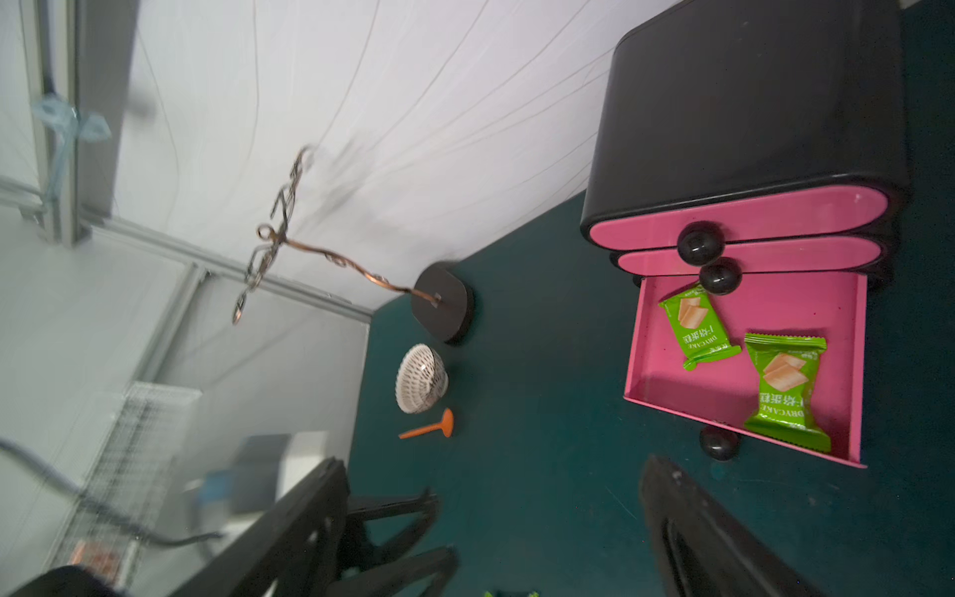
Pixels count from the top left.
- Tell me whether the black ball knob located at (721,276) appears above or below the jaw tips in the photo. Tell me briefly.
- The black ball knob located at (721,276) appears above the jaw tips in the photo.
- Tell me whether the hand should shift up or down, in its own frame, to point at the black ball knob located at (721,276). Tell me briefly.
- Go down.
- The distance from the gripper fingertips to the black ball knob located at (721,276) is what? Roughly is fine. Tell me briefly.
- Something like 11 inches.
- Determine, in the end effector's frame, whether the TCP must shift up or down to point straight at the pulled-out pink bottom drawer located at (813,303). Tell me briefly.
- It's down.
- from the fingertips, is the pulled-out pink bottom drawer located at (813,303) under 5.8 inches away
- Nope.
